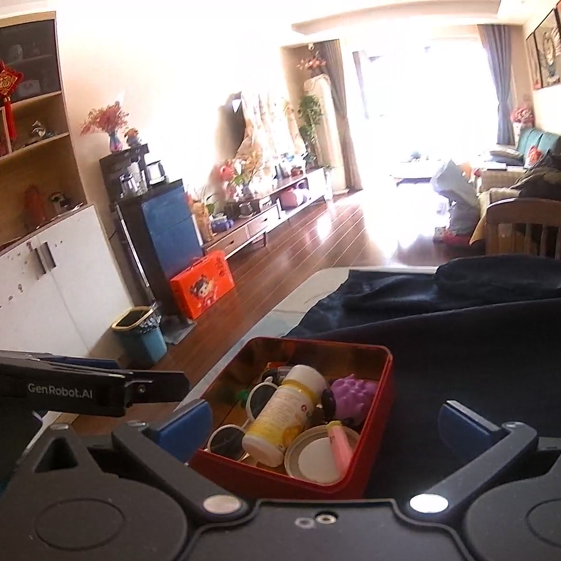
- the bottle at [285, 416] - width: 4.5 centimeters
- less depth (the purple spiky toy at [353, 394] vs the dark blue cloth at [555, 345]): The purple spiky toy
